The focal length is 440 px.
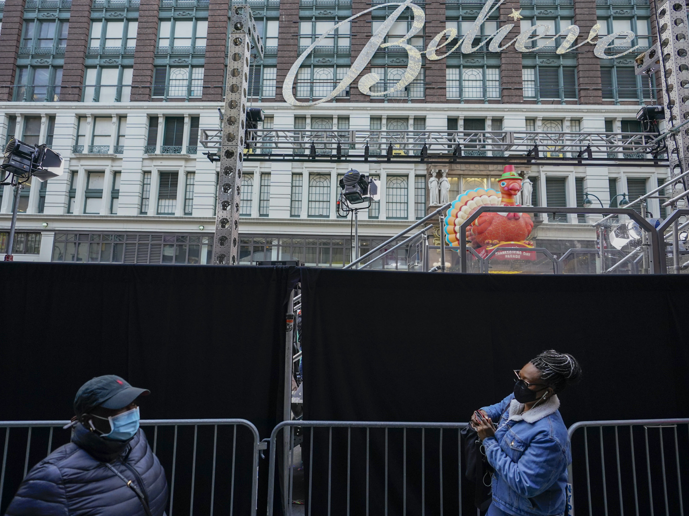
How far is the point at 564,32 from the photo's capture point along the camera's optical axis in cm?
2711

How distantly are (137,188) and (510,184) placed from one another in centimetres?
2330

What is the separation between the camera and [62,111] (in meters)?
28.3

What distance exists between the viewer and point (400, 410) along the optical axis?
4349mm

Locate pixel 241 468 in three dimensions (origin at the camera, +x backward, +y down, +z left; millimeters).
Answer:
(-4180, 2006, 983)

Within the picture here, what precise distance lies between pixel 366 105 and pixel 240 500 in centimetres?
2659

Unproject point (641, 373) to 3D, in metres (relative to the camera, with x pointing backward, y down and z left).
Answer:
(-4.43, 1.18, -3.01)

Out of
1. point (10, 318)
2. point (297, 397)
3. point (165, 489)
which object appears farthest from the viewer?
point (297, 397)

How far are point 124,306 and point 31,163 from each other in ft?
34.3

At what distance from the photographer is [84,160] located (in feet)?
91.1

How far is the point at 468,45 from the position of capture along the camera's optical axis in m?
24.5

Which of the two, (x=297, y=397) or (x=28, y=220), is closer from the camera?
(x=297, y=397)

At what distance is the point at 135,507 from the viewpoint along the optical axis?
2.13m

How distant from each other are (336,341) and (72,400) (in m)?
2.62

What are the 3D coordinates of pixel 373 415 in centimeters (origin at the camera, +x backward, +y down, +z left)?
(-432, 155, -29)

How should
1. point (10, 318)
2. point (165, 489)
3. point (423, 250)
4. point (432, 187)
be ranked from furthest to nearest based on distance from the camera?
point (432, 187)
point (423, 250)
point (10, 318)
point (165, 489)

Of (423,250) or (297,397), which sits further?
(423,250)

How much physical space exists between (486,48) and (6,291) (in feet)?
99.2

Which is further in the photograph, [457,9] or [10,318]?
[457,9]

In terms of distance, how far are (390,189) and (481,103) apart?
8074 millimetres

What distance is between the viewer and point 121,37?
29.3 meters

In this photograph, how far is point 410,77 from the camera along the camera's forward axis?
2261cm

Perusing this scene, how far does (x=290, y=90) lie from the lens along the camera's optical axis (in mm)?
22387
